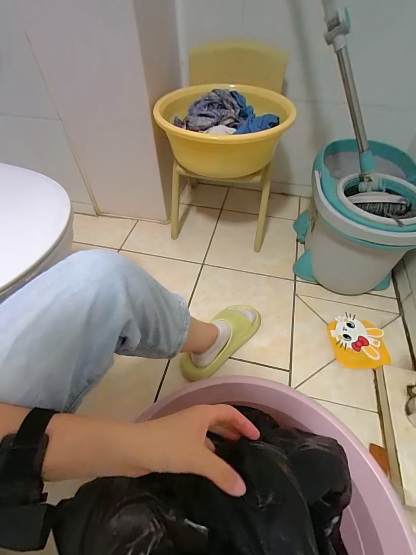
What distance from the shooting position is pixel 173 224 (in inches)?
39.76

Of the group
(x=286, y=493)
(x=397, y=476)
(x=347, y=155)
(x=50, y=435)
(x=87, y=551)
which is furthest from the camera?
(x=347, y=155)

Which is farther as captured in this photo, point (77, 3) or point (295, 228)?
point (295, 228)

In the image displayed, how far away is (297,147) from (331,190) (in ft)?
1.783

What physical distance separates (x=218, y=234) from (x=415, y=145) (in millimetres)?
794

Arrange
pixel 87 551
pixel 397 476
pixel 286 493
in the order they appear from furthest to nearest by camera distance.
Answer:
pixel 397 476 → pixel 87 551 → pixel 286 493

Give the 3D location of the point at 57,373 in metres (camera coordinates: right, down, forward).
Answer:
(-0.152, 0.097, 0.279)

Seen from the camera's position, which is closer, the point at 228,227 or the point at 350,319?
the point at 350,319

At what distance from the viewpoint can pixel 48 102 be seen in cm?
81.3

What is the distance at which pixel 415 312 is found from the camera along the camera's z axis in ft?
2.624

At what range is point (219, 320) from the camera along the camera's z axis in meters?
0.688

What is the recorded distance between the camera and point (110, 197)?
104.4cm

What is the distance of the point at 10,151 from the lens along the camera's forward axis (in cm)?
91.7

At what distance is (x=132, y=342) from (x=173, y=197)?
74.1 cm

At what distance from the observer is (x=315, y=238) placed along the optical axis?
837 mm

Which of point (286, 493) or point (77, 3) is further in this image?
point (77, 3)

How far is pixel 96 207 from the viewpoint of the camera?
3.518 feet

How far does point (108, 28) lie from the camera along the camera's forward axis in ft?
2.225

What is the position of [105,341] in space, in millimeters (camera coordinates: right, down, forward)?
(-108, 68, 292)

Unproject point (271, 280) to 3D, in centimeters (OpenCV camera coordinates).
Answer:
(20.6, 1.0, 89.7)

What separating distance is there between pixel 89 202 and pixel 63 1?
55.4cm

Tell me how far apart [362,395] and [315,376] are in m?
0.112

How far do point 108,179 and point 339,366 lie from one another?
3.123 feet
